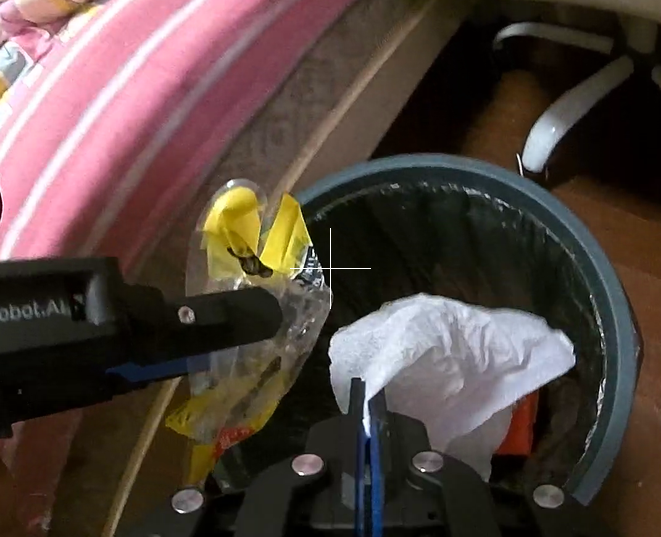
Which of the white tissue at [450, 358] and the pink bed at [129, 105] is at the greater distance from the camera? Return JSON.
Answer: {"value": "pink bed"}
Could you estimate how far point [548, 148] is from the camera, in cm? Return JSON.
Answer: {"value_cm": 45.5}
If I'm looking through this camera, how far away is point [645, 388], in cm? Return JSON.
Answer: {"value_cm": 34.6}
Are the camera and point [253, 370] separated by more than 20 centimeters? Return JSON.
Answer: {"value": false}
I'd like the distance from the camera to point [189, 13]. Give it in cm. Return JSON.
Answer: {"value_cm": 26.0}
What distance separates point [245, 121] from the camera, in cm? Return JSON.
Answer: {"value_cm": 31.9}
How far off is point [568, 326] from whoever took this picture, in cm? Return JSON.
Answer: {"value_cm": 21.5}
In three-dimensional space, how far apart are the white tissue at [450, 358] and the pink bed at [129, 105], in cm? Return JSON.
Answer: {"value_cm": 28.0}
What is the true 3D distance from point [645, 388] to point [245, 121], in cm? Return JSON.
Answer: {"value_cm": 55.6}
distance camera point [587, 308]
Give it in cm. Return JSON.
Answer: {"value_cm": 18.5}
